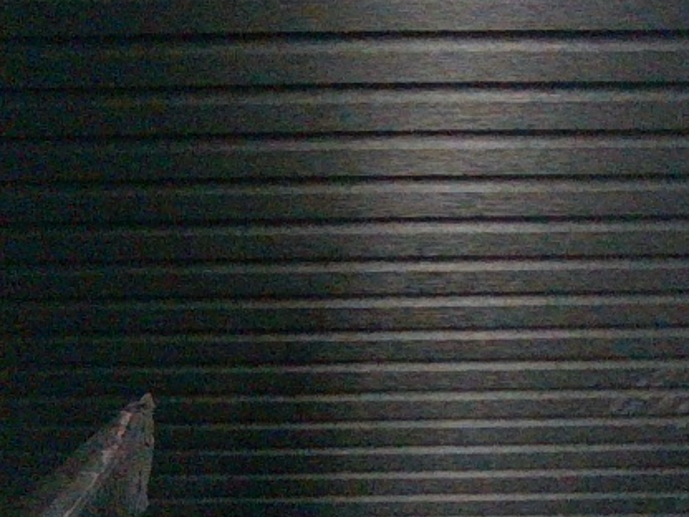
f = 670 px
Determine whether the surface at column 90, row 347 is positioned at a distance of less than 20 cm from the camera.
No
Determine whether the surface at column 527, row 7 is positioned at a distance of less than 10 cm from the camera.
No
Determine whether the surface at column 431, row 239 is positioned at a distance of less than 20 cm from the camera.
No
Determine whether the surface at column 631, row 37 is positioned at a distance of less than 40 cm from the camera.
Yes
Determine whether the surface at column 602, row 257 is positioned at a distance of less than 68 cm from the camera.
Yes
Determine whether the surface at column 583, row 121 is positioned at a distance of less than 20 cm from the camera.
No
